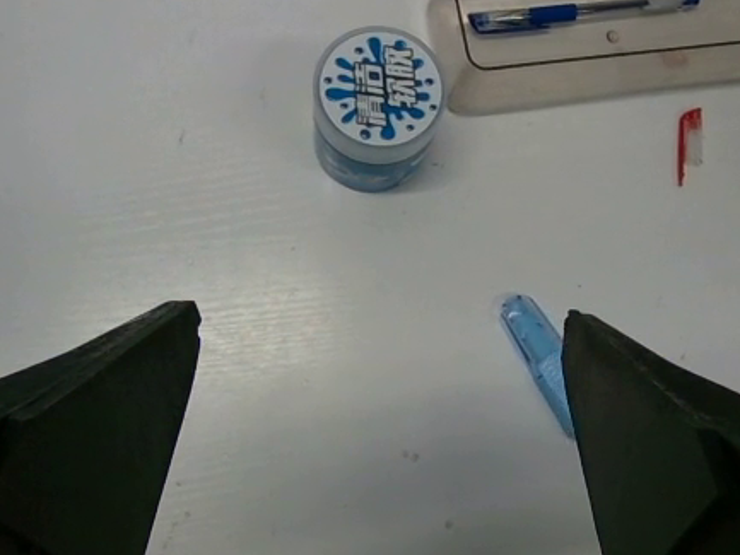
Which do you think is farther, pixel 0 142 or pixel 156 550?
pixel 0 142

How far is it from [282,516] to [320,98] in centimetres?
20.9

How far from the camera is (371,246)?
37.1cm

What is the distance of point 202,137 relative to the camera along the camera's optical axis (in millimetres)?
373

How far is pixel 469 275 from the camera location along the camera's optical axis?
37.3cm

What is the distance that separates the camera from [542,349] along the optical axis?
0.36 meters

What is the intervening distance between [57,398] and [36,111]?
32.6cm

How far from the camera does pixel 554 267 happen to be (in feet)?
1.24

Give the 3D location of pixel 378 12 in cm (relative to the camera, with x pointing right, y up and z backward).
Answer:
(0.5, 15.8, -39.2)

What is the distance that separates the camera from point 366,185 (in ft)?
1.18

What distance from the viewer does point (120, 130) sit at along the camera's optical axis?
37.0 centimetres

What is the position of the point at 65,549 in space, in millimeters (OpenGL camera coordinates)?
(-42, -38, -97)

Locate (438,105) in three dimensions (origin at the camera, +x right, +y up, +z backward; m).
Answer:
(0.032, 0.082, -0.313)

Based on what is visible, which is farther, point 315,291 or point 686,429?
point 315,291

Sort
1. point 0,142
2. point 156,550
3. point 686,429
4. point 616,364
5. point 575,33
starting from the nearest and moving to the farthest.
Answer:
point 686,429 < point 616,364 < point 156,550 < point 0,142 < point 575,33

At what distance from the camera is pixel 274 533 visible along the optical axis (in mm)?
346

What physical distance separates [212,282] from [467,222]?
14.3 cm

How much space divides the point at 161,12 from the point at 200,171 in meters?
0.10

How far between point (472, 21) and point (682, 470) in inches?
13.86

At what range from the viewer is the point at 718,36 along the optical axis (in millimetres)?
406

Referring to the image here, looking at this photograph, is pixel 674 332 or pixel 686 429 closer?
pixel 686 429

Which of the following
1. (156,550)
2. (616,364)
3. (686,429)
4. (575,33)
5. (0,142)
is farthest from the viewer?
(575,33)

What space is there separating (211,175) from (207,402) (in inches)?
4.79
